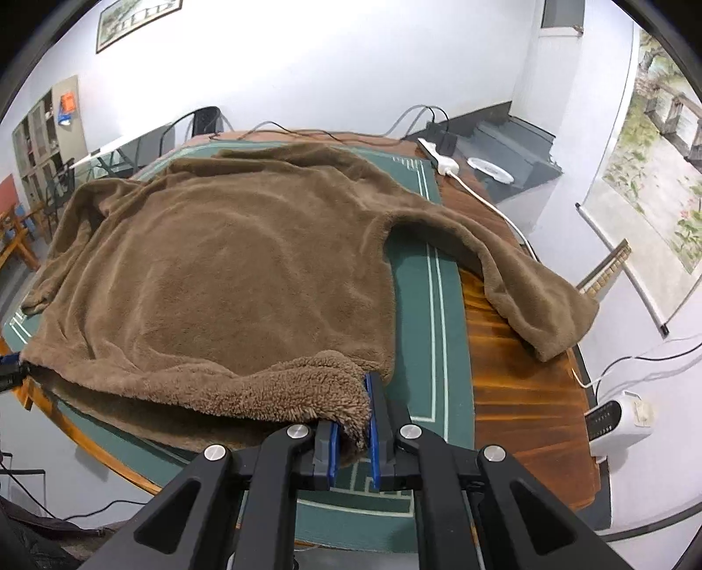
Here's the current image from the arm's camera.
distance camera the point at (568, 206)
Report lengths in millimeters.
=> Somewhere near 996 millimeters.
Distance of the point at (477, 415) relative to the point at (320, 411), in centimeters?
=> I get 17.9 centimeters.
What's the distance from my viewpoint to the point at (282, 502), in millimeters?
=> Estimated at 50 millimeters.
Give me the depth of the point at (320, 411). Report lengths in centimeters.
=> Estimated at 9.4 centimeters.
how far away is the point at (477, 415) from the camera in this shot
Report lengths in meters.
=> Estimated at 0.211 meters.
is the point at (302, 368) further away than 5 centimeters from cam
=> Yep.
